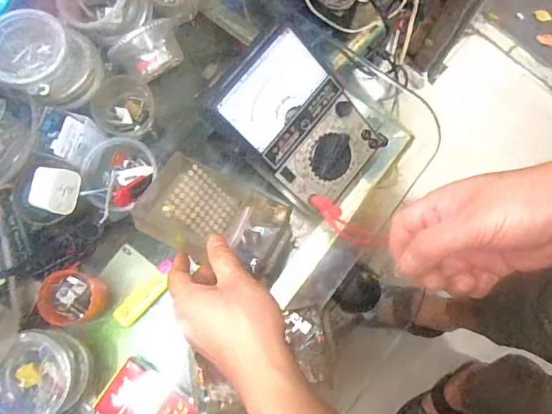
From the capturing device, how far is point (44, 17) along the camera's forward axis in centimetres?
45.3

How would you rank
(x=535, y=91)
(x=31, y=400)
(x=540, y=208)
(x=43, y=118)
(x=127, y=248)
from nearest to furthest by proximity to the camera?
(x=540, y=208)
(x=31, y=400)
(x=43, y=118)
(x=127, y=248)
(x=535, y=91)

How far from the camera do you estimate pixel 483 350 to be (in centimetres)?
127.0

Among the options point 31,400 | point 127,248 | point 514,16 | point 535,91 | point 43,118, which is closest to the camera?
point 31,400

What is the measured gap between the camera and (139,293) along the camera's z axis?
1.670 ft

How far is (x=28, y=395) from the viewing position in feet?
1.416

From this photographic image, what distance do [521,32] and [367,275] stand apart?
1468 millimetres

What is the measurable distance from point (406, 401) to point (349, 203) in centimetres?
94.5

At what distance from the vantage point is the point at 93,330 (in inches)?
21.93

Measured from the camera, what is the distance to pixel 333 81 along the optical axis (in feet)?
1.482

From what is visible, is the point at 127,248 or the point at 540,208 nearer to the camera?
the point at 540,208

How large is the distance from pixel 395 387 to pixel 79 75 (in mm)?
1147

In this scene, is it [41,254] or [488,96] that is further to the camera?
[488,96]

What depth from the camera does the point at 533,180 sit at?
0.310 metres

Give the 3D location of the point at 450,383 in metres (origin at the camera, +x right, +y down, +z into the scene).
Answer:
(0.437, 0.444, 1.192)

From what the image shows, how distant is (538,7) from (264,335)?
1.855 meters

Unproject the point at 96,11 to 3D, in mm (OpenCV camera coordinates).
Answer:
(-189, -207, 502)

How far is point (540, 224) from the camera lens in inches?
11.91

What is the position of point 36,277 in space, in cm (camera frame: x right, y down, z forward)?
(-25.1, 7.4, 49.8)

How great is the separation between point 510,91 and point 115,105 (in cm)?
133.7

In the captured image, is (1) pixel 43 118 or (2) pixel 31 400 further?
(1) pixel 43 118

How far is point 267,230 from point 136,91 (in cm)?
21.8

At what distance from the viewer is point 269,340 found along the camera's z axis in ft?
1.118
